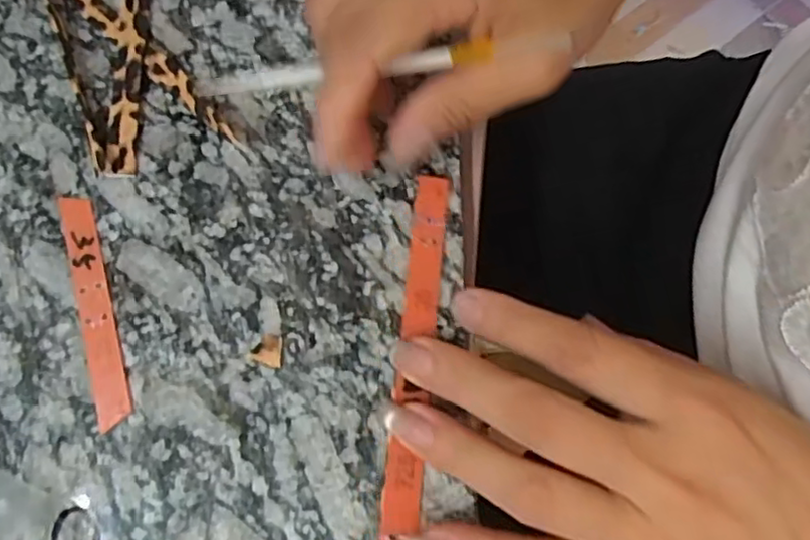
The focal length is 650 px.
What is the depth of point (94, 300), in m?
0.230
